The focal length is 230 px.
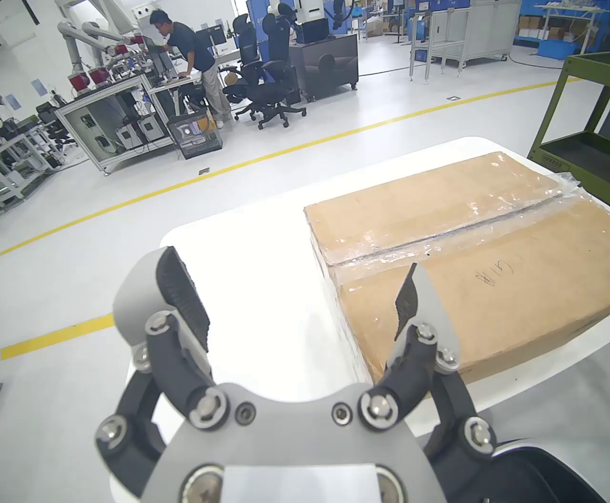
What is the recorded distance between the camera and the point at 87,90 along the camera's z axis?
8.990 feet

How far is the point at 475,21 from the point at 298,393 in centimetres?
515.2

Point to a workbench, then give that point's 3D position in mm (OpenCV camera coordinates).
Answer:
(109, 99), at (-2527, -2098, 2865)

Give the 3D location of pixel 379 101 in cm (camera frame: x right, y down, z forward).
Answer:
(110.7, -206.2, 297.9)

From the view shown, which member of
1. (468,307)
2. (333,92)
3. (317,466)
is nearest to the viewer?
(317,466)

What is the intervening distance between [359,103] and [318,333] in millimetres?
3587

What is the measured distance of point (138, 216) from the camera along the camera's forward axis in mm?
2110

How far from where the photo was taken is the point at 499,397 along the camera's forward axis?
0.262m

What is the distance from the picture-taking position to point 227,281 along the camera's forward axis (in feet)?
1.443

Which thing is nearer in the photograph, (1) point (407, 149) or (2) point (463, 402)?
(2) point (463, 402)

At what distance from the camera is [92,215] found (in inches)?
91.62

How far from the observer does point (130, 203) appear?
7.642 feet

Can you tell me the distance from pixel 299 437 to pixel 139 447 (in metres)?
0.047

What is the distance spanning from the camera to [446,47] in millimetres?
3296

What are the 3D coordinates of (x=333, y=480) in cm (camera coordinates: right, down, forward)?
(0.8, 5.0, 4.7)

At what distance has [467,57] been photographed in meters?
3.219

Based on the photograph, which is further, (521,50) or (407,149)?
(521,50)

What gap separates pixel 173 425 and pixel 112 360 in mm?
1201
